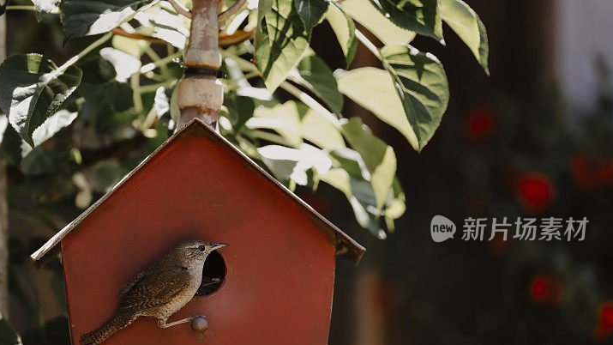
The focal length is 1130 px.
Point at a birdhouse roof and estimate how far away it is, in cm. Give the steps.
Pixel: (215, 136)
Edges: (38, 250), (364, 250)
Size in the image = 364 − 38 = 326 px
Real size ≈ 22.7 cm
Depth = focal length × real size / size in the image = 1130 × 22.7 / 326 = 78.7 cm
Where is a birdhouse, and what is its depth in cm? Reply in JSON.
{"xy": [235, 305], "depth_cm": 78.4}
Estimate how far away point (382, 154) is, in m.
0.896
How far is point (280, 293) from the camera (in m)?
0.793
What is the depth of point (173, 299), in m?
0.749
